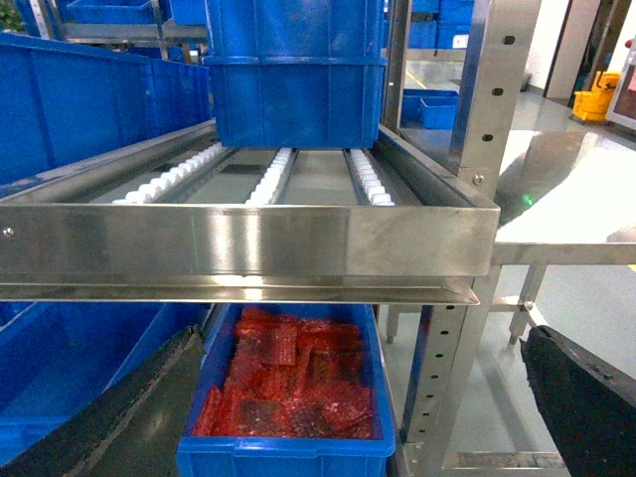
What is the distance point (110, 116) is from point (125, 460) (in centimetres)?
72.9

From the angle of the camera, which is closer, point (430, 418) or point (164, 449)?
point (164, 449)

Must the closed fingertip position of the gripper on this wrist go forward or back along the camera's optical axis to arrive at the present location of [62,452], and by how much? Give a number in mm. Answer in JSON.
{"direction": "back", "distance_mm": 40}

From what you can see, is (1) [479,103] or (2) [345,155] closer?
(1) [479,103]

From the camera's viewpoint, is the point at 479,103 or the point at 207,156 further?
the point at 207,156

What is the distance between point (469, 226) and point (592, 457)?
29.3 cm

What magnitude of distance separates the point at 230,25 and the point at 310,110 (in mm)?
209

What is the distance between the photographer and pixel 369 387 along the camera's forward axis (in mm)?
783

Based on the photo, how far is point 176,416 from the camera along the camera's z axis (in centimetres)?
8.6

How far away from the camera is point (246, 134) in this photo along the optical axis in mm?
811

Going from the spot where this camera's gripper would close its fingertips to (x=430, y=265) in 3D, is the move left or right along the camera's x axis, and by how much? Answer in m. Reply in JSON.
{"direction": "right", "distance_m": 0.089}

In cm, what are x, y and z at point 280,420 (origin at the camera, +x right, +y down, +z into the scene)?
(-7.8, 31.1, 71.0)

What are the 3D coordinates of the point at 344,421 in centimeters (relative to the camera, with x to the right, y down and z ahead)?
(3.5, 30.9, 70.3)

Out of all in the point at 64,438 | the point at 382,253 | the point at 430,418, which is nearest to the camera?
the point at 64,438

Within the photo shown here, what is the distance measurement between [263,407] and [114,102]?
0.599m

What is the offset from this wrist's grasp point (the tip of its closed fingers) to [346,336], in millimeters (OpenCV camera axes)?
(42, 187, 835)

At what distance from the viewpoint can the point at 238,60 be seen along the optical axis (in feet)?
2.433

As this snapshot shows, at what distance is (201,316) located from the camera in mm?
1132

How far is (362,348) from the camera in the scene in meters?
0.921

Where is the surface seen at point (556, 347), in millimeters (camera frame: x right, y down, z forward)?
(53, 23, 91)

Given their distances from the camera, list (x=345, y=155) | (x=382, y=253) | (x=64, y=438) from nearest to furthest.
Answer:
(x=64, y=438) → (x=382, y=253) → (x=345, y=155)

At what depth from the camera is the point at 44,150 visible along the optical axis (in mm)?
510

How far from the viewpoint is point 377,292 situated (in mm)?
382

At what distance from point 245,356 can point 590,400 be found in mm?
865

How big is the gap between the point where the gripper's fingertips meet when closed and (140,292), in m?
0.339

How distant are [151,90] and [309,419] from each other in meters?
0.717

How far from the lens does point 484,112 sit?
1.403 ft
